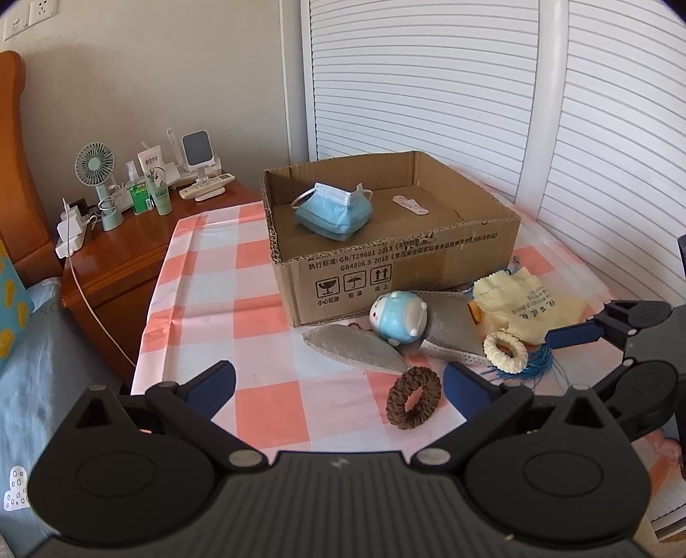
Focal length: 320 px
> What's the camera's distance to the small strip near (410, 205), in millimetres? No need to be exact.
about 432 mm
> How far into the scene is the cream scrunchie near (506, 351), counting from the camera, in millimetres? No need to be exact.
about 252 mm
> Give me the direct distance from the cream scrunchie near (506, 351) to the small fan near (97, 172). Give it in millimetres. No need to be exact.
about 805 mm
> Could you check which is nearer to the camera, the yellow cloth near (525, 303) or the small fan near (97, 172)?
the yellow cloth
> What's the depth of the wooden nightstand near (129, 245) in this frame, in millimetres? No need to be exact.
about 533 mm
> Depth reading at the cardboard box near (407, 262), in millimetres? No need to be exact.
about 276 mm
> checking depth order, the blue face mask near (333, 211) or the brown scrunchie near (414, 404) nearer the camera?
the brown scrunchie
